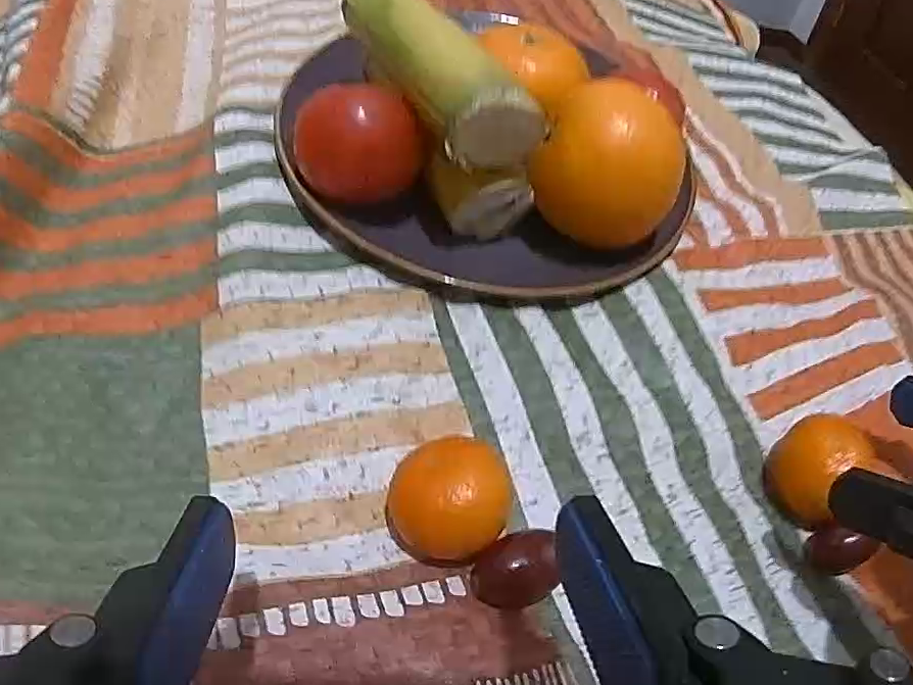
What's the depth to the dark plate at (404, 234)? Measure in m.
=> Approx. 0.245 m
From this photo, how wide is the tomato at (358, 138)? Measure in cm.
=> Approx. 5.0 cm
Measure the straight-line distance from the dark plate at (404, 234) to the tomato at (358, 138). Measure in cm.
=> Approx. 4.4 cm
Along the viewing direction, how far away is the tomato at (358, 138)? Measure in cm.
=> Approx. 21.8 cm
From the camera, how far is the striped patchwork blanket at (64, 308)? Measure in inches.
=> Approx. 8.5 in
